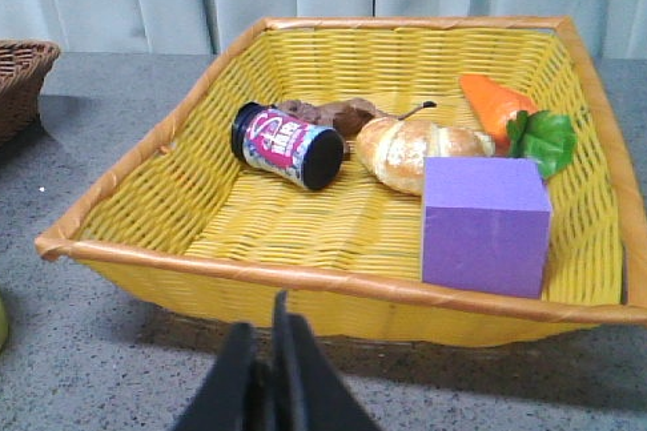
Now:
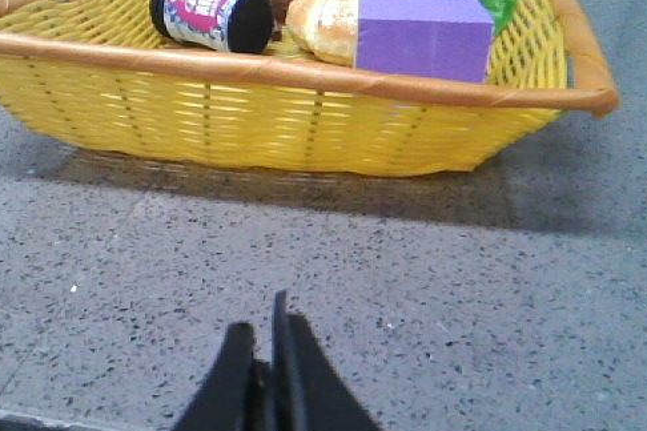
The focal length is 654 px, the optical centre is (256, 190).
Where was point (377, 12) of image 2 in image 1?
[442, 194]
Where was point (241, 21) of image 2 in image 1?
[314, 161]
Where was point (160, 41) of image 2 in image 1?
[240, 168]
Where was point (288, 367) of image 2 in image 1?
on the gripper
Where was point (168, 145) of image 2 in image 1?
[259, 321]
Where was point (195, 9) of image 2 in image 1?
[271, 148]
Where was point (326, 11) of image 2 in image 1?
[393, 151]
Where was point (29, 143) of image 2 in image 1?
[136, 298]
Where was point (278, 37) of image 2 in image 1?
[348, 158]
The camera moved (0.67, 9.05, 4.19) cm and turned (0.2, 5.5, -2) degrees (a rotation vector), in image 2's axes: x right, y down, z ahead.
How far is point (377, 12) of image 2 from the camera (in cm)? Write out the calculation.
Match in image 1: (442, 194)
Lens distortion: small
Without the rotation = (442, 194) rotated by (-0.2, -5.5, 2) degrees = (375, 201)
Shift in y = 201 − 12 = 189 px
Pixels from centre = 201 − 190 = 11 px
Depth = (focal length × move down − pixels from centre × move ahead) ÷ shift = (654 × 9.05 − 11 × 4.19) ÷ 189 = (5918.7 − 46.09) ÷ 189 = 5872.61 ÷ 189 = 31.1 cm
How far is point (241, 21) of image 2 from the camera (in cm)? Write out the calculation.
Match in image 1: (314, 161)
Lens distortion: small
Without the rotation = (314, 161) rotated by (-0.2, -5.5, 2) degrees = (252, 164)
Shift in y = 164 − 21 = 143 px
Pixels from centre = 164 − 190 = -26 px
Depth = (focal length × move down − pixels from centre × move ahead) ÷ shift = (654 × 9.05 − (-26) × 4.19) ÷ 143 = (5918.7 − (-108.94)) ÷ 143 = 6027.64 ÷ 143 = 42.2 cm
